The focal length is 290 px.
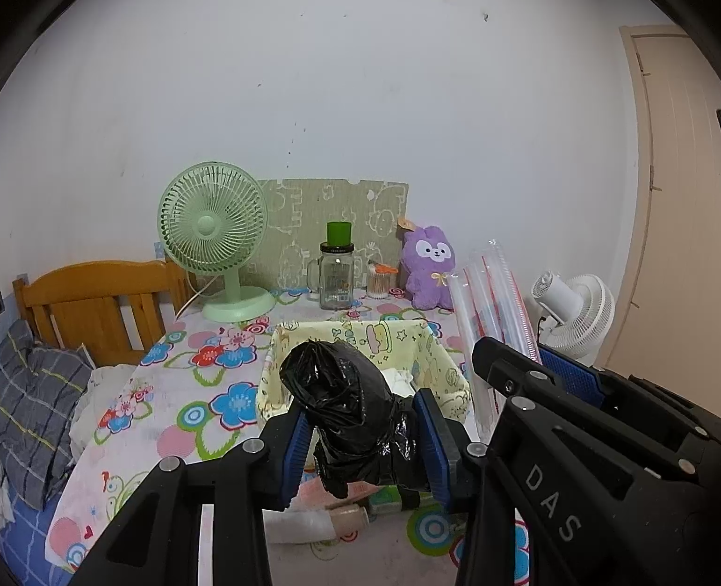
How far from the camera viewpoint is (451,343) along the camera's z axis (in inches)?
20.22

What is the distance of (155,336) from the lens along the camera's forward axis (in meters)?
0.691

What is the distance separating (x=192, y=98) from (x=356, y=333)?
0.716 metres

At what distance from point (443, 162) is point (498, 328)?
68.0 cm

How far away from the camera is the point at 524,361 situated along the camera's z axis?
9.6cm

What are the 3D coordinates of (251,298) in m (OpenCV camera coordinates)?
(-0.248, 0.009, 0.625)

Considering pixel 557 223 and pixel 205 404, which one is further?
pixel 557 223

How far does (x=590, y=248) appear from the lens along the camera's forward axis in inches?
33.68

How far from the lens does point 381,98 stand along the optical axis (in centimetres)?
60.5

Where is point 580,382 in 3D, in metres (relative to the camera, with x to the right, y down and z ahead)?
(0.094, 0.036, 0.092)

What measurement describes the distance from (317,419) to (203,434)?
292 millimetres

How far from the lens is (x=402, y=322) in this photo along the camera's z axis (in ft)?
1.216

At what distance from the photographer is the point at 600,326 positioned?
0.589 metres

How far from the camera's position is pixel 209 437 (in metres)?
0.280

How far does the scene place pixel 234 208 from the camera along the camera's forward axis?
45.1 centimetres

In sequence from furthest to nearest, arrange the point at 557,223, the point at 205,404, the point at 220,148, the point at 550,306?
the point at 557,223 > the point at 550,306 > the point at 220,148 > the point at 205,404

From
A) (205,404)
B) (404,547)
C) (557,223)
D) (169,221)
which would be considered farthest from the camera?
(557,223)

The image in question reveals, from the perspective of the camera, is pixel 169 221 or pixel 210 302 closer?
pixel 169 221

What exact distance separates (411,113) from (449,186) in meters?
0.222

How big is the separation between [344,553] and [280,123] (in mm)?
784

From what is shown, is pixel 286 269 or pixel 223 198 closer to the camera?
pixel 223 198

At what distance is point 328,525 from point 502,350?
20.2 cm

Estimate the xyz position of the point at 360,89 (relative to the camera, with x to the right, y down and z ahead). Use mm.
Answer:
(-1, -511, 589)
